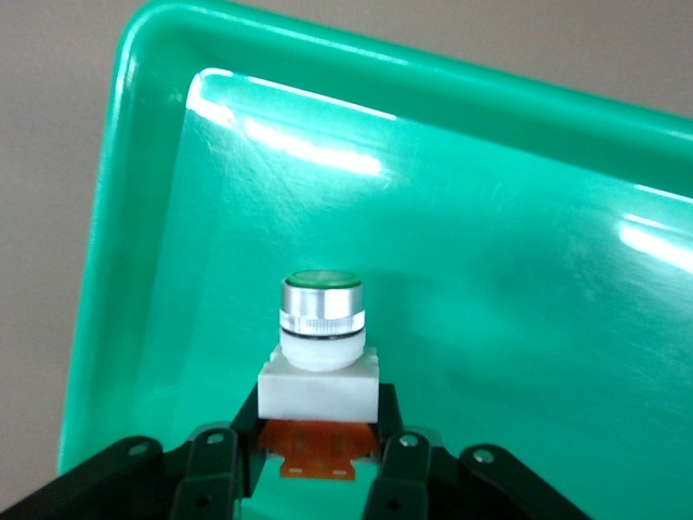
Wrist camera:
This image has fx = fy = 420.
range to point (553, 53) (cm): 16.2
3D dist point (204, 48) to the white-bodied button located at (319, 325) (cm): 12.7
foreground pick, the white-bodied button located at (319, 325) vs the green tray located at (487, 206): white-bodied button
point (331, 251) compared to point (263, 412), nearer: point (263, 412)
